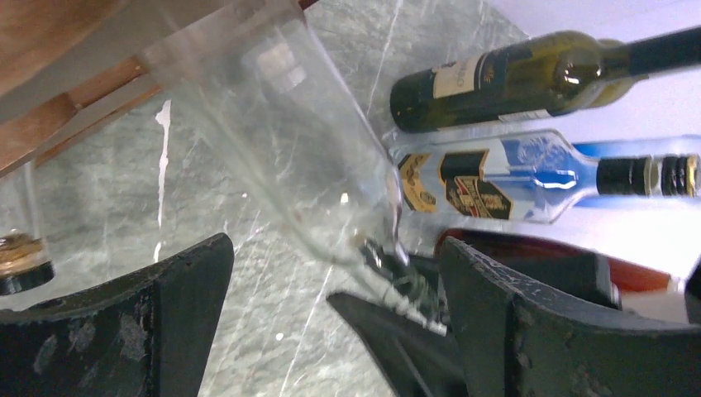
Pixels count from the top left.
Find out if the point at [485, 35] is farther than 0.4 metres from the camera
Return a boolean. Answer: true
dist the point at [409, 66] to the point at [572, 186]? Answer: Around 0.261 metres.
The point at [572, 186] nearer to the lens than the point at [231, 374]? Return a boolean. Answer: true
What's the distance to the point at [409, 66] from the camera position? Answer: It's about 0.458 metres away.
